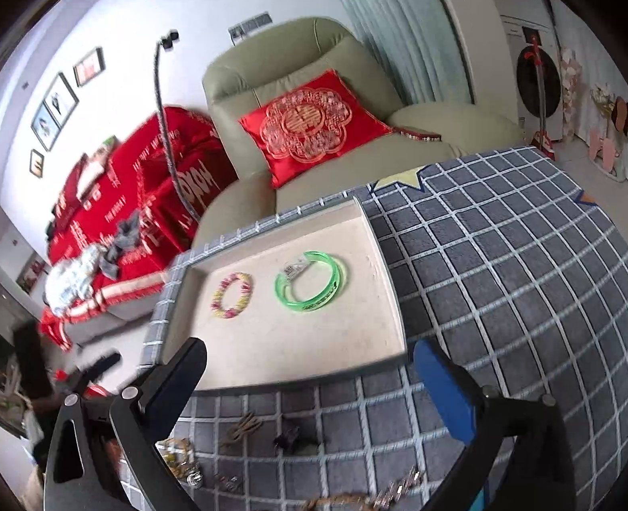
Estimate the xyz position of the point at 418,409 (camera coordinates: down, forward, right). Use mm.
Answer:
(118, 152, 83)

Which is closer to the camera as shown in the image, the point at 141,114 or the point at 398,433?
the point at 398,433

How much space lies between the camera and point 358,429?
0.524 ft

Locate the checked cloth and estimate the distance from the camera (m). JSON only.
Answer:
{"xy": [516, 276], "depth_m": 0.181}

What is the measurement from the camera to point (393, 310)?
0.21 metres

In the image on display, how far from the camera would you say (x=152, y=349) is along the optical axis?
1.056 ft

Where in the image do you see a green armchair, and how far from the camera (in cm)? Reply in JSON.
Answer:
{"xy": [316, 67], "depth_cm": 80.1}

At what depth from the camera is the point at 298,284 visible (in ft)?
0.94

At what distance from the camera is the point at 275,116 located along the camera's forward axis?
0.75 meters

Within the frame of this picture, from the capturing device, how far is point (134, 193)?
124.9 cm

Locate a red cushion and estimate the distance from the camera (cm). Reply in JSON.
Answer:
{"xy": [311, 124], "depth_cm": 71.3}

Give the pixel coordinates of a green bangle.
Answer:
[311,281]

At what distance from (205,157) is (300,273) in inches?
42.62

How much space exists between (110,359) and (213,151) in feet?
3.98

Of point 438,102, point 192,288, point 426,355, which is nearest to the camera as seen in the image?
point 426,355

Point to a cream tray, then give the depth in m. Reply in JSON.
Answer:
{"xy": [299, 356], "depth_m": 0.224}

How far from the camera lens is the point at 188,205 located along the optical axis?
71.8 centimetres

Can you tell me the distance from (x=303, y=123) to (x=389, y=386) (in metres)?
0.77

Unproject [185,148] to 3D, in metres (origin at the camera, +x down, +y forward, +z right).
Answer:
(-0.588, 1.115, -0.690)

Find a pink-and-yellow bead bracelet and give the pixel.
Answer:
(232, 295)

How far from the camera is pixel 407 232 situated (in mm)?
277

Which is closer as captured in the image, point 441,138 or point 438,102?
point 441,138

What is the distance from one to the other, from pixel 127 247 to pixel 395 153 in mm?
1229
